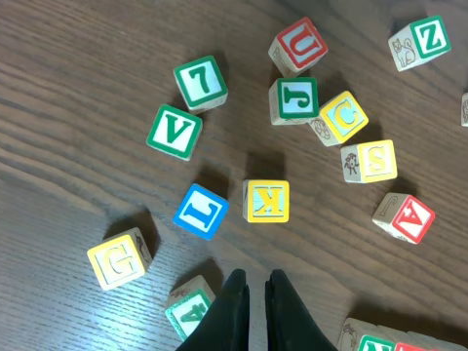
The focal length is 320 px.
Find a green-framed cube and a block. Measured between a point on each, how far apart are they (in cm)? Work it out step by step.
Green-framed cube: pixel (177, 126), depth: about 21.7 cm
Block: pixel (119, 258), depth: about 21.1 cm
Offset across the image: about 9.7 cm
Depth offset = 21.7 - 21.1 = 0.6 cm
Total distance = sqrt(offset across the image^2 + depth offset^2) = sqrt(9.7^2 + 0.6^2) = 9.7 cm
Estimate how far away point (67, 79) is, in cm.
23.3
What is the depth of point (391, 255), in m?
0.28
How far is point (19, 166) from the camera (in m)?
0.23
